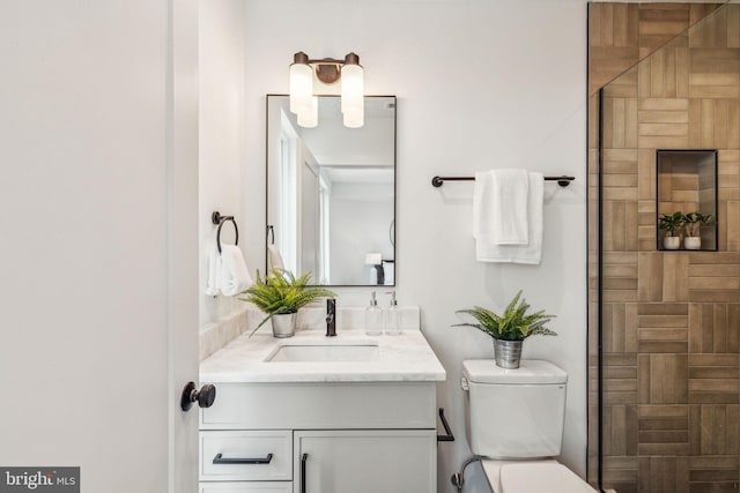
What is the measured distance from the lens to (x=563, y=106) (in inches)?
71.7

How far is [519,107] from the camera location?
5.99 ft

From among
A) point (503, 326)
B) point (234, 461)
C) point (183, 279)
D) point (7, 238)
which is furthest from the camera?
point (503, 326)

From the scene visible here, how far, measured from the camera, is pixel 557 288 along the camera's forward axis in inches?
71.7

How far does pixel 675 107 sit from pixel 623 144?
0.91 ft

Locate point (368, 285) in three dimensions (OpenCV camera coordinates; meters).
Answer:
(-0.01, 0.18, 1.83)

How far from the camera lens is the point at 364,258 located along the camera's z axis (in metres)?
1.83

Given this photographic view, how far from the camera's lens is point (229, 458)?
114 centimetres

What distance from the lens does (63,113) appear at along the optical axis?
17.9 inches

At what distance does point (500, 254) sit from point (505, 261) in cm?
4

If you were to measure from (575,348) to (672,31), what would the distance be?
1510mm

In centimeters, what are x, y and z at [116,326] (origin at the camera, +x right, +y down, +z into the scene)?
(-35, 11, 55)

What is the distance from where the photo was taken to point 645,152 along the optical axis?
59.7 inches

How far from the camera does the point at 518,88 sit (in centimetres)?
182

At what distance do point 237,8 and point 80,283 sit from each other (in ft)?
5.44

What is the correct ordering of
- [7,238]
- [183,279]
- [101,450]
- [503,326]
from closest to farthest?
[7,238]
[101,450]
[183,279]
[503,326]

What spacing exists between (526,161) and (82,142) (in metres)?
1.74

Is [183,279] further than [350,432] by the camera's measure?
No

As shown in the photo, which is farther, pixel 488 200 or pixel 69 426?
pixel 488 200

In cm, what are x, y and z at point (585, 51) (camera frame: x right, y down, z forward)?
(99, -90, 182)

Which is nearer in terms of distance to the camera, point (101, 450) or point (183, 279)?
point (101, 450)

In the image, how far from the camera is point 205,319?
1.42m

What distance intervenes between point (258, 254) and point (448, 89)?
116 cm
